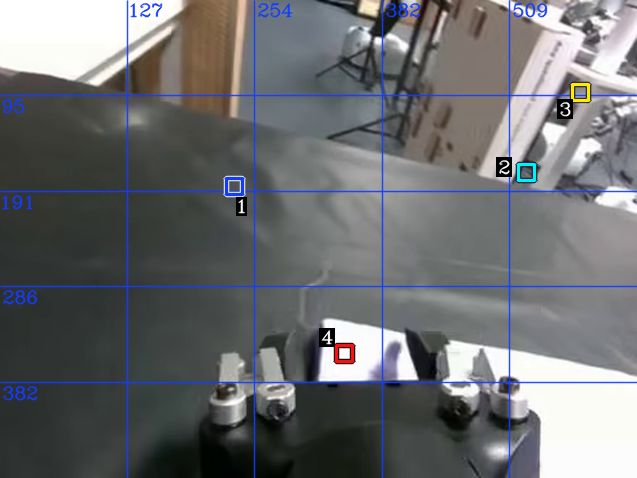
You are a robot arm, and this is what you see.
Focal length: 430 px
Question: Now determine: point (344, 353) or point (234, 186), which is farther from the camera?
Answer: point (234, 186)

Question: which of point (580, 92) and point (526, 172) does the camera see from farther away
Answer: point (526, 172)

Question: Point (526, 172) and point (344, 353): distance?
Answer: 2.75 m

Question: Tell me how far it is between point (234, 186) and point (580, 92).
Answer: 1.37 m

